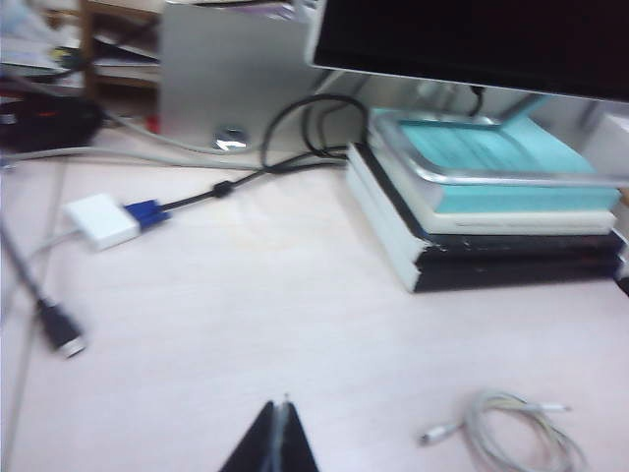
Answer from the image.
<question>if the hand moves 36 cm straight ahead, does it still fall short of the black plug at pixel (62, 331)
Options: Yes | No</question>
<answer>No</answer>
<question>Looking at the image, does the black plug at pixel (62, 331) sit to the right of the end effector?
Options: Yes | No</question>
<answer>No</answer>
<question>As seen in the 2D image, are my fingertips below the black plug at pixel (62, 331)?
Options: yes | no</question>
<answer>yes</answer>
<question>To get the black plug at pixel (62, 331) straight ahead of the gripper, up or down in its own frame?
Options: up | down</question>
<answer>down</answer>
